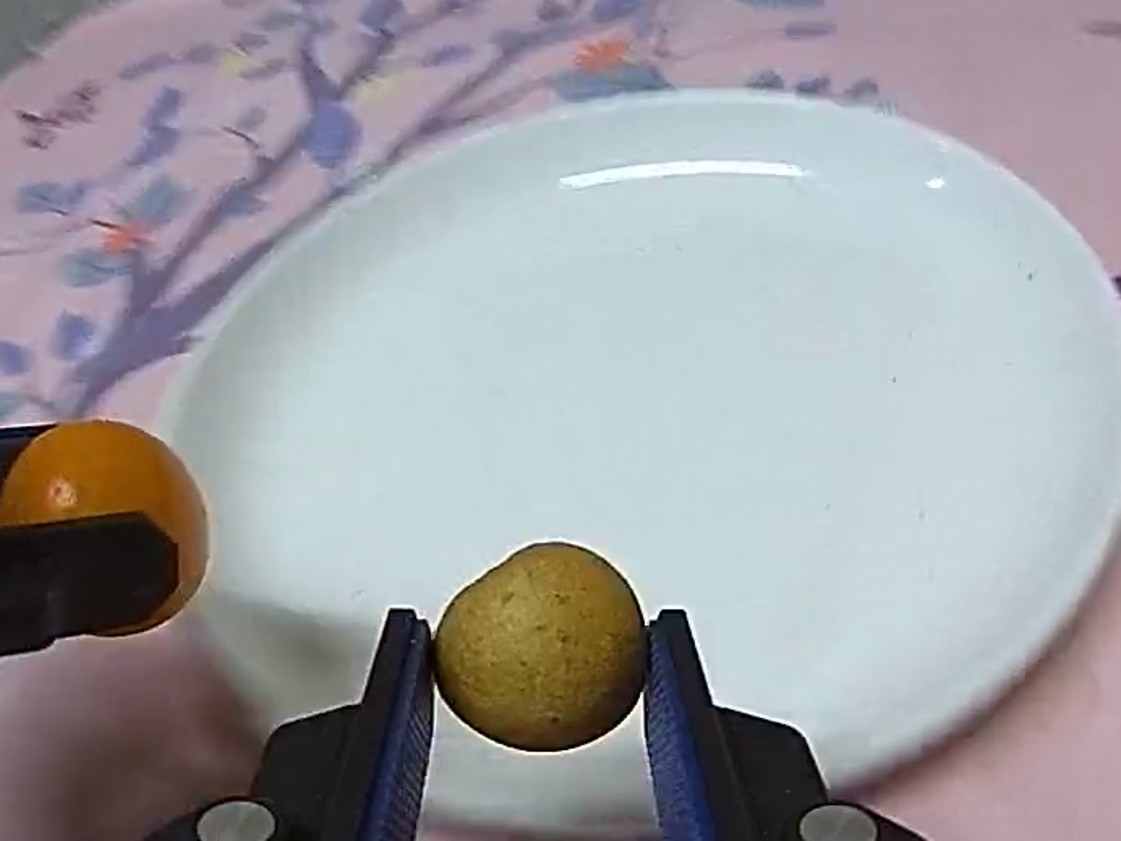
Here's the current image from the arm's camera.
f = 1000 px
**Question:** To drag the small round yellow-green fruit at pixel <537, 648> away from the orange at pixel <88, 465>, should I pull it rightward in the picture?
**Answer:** Yes.

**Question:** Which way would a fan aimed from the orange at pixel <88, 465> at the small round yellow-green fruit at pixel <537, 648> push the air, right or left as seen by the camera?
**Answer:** Right.

